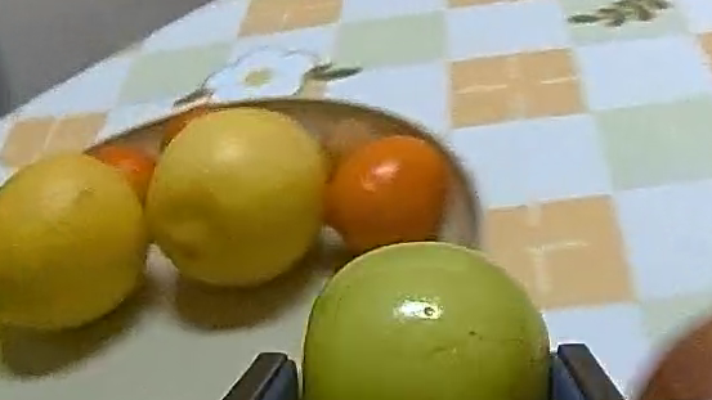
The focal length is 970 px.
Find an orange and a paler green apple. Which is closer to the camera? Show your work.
Orange: at (390, 183), depth ≈ 29.9 cm
Paler green apple: at (426, 351), depth ≈ 12.8 cm
Depths: 12.8 < 29.9
Answer: paler green apple
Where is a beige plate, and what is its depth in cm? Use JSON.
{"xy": [177, 346], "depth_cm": 29.6}
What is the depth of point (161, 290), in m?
0.319
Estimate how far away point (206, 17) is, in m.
0.525
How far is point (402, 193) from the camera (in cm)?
29.8
